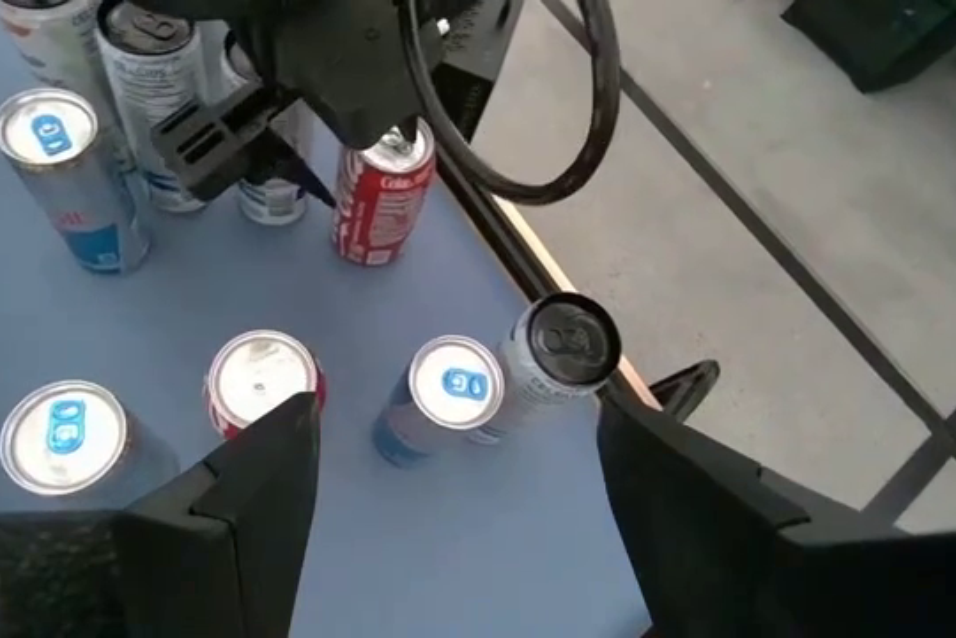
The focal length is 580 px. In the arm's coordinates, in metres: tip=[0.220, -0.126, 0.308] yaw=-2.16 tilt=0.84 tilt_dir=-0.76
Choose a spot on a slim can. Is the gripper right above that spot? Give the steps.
Slim can: at (558, 351)
Going straight down, the gripper lands at: (345, 552)
Offset right in the image ≈ 0.094 m
Offset up in the image ≈ 0.087 m
Image right, in the arm's axes = (cos(yaw), sin(yaw)) = (cos(-2.16), sin(-2.16)) = (-0.556, -0.831)
Image up, in the arm's axes = (-sin(yaw), cos(yaw)) = (0.831, -0.556)
Move = offset right × image right + offset up × image up = 0.094 × (-0.556, -0.831) + 0.087 × (0.831, -0.556) = (0.020, -0.126) m
New position = tip + move = (0.220, -0.126) + (0.020, -0.126) = (0.240, -0.252) m
Length of the move = √(0.020² + (-0.126)²) = 0.128 m
Lined up (within 0.02 m)? 0.128 ≥ 0.02, so no
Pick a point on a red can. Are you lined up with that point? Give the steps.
Red can: at (385, 174)
Going straight down, the gripper lands at: (345, 552)
Offset right in the image ≈ 0.004 m
Offset up in the image ≈ 0.213 m
Image right, in the arm's axes = (cos(yaw), sin(yaw)) = (cos(-2.16), sin(-2.16)) = (-0.556, -0.831)
Image up, in the arm's axes = (-sin(yaw), cos(yaw)) = (0.831, -0.556)
Move = offset right × image right + offset up × image up = 0.004 × (-0.556, -0.831) + 0.213 × (0.831, -0.556) = (0.175, -0.122) m
New position = tip + move = (0.220, -0.126) + (0.175, -0.122) = (0.395, -0.248) m
Length of the move = √(0.175² + (-0.122)²) = 0.213 m
Lined up (within 0.02 m)? 0.213 ≥ 0.02, so no
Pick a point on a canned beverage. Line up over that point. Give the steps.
Canned beverage: at (46, 124)
Going straight down, the gripper lands at: (345, 552)
Offset right in the image ≈ -0.188 m
Offset up in the image ≈ 0.205 m
Image right, in the arm's axes = (cos(yaw), sin(yaw)) = (cos(-2.16), sin(-2.16)) = (-0.556, -0.831)
Image up, in the arm's axes = (-sin(yaw), cos(yaw)) = (0.831, -0.556)
Move = offset right × image right + offset up × image up = -0.188 × (-0.556, -0.831) + 0.205 × (0.831, -0.556) = (0.275, 0.042) m
New position = tip + move = (0.220, -0.126) + (0.275, 0.042) = (0.495, -0.084) m
Length of the move = √(0.275² + 0.042²) = 0.278 m
Lined up before the move (within 0.02 m)? 0.278 ≥ 0.02, so no
